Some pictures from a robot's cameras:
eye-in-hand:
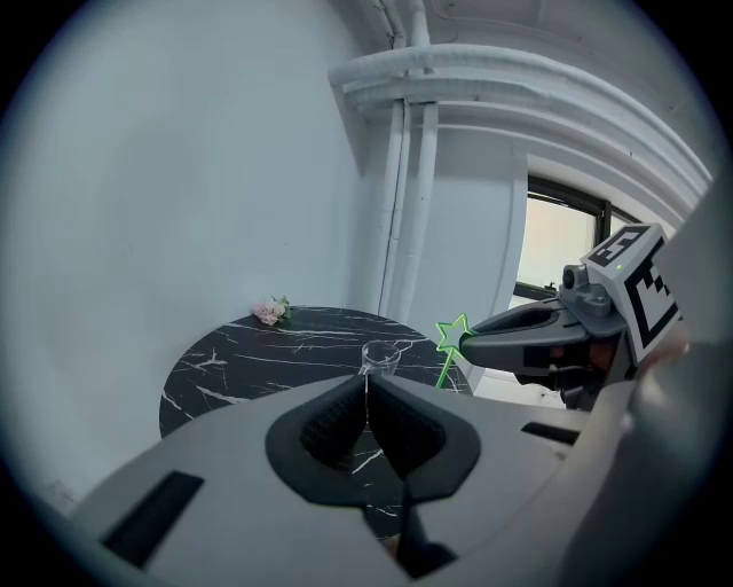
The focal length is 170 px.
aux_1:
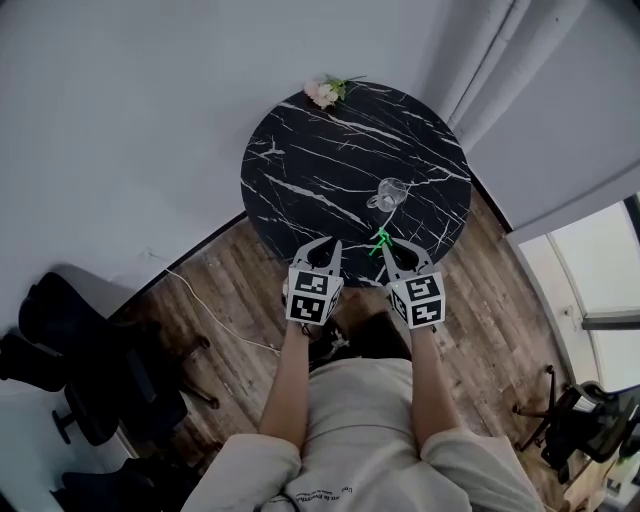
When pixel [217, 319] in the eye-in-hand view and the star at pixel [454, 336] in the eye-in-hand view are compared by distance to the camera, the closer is pixel [217, 319] in the eye-in-hand view.
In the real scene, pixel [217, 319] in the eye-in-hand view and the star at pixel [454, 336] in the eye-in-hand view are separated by 1363 mm, point to point.
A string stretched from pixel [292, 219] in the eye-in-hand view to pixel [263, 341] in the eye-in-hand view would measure 568 mm.
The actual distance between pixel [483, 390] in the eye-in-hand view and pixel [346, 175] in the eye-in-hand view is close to 1975 mm.
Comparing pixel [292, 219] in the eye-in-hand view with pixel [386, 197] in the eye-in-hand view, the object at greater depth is pixel [386, 197] in the eye-in-hand view.
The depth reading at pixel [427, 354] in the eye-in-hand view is 540 mm.
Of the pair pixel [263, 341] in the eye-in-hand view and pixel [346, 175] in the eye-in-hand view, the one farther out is pixel [346, 175] in the eye-in-hand view.
